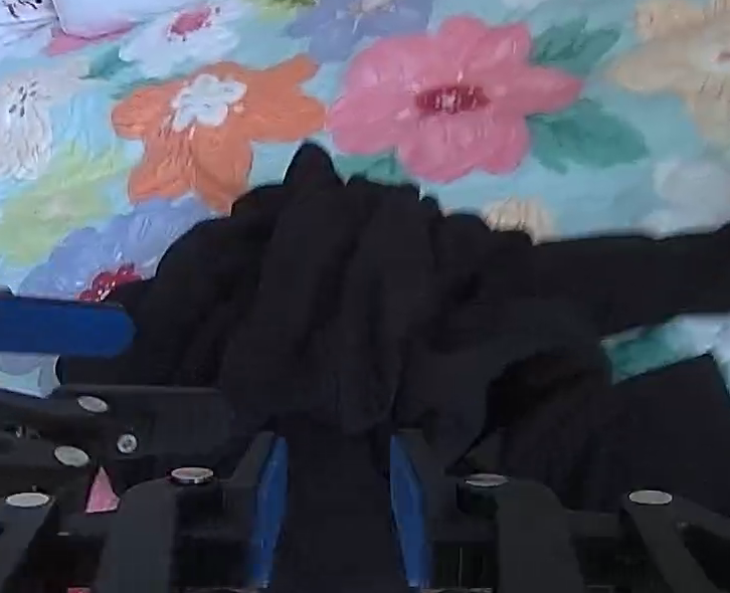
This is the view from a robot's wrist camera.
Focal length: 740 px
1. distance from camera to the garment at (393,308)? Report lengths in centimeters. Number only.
23.8
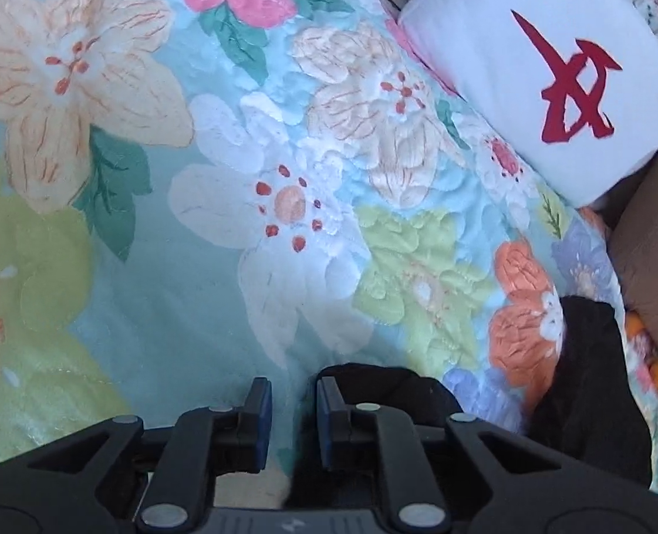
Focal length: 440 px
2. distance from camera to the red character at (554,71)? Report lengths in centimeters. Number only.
37.6
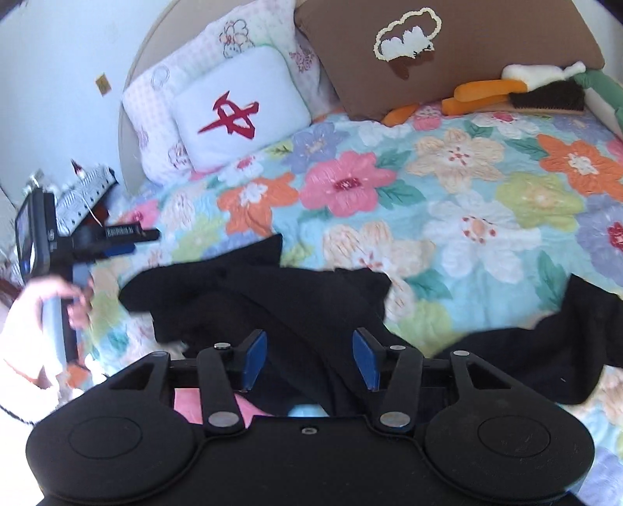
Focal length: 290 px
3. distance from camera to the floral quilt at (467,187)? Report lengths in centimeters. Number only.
34.4
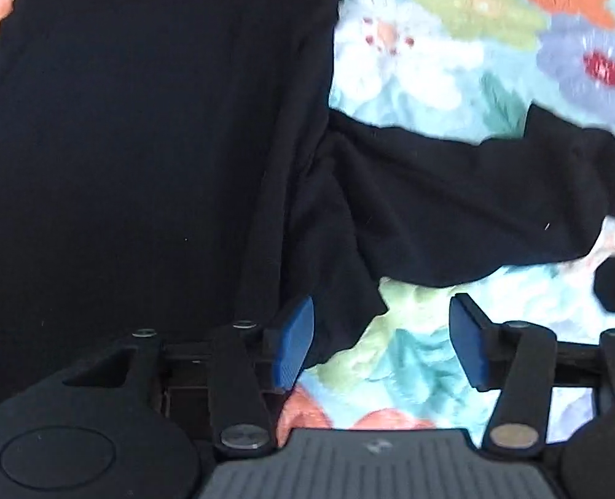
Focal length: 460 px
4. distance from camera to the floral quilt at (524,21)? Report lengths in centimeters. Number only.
35.5
